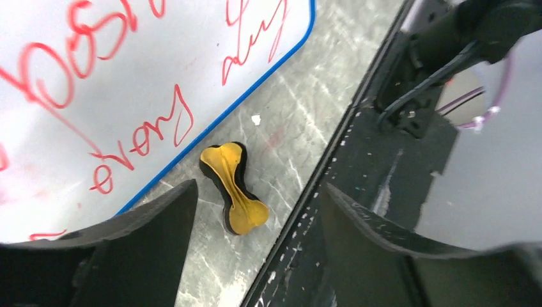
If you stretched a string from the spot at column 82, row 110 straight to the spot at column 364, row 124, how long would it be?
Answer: About 24.9 cm apart.
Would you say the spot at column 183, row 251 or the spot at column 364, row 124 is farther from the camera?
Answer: My answer is the spot at column 364, row 124.
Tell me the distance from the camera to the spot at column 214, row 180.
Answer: It's roughly 22.7 cm from the lens.
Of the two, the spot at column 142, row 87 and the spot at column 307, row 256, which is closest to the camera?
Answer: Going with the spot at column 142, row 87.
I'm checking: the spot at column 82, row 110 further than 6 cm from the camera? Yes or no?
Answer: Yes.
